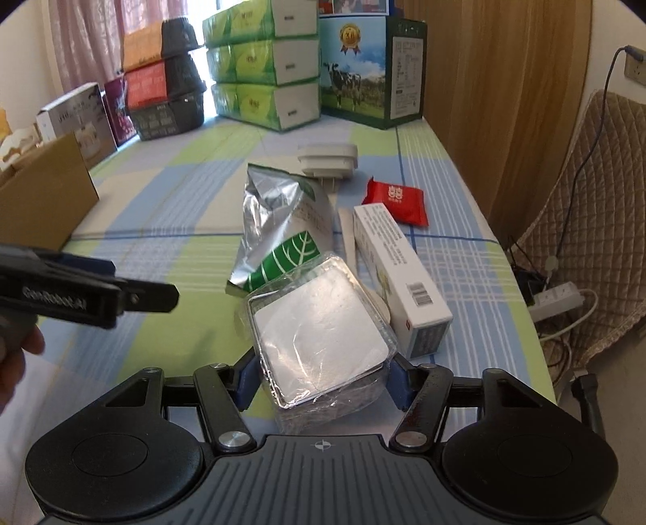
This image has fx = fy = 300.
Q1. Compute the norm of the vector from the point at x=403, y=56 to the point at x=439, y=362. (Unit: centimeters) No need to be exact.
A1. 47 cm

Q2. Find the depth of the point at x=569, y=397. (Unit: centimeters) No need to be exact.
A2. 53 cm

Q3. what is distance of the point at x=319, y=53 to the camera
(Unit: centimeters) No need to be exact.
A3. 41 cm

